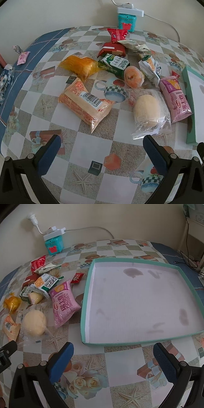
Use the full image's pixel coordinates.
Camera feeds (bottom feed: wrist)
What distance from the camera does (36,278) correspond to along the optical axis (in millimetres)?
266

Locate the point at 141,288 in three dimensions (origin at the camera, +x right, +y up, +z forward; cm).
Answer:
(9.6, 4.5, 22.1)

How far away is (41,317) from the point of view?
0.17m

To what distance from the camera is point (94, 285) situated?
0.23 metres

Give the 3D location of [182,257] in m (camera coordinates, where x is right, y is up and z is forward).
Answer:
(0.435, 0.293, 0.346)

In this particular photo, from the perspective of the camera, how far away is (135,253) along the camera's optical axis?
33.1 cm

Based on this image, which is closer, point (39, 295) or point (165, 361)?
point (165, 361)

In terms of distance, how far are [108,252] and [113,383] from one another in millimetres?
406

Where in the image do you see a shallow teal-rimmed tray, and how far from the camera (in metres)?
(85, 304), 0.174 metres

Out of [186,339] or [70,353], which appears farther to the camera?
[186,339]

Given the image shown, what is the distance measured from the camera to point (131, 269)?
0.26m

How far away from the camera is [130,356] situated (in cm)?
14.1

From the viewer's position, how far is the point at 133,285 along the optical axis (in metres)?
0.23

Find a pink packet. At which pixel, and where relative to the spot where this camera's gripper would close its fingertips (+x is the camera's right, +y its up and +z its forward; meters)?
(63, 302), offset (-0.087, 0.055, 0.047)

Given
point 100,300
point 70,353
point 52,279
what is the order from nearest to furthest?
point 70,353, point 100,300, point 52,279

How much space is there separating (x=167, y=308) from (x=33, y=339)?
31.6cm

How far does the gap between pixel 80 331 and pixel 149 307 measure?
0.492ft

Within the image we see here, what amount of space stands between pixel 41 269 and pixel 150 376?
38.3 centimetres

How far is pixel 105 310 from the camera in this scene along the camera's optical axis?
19.4cm
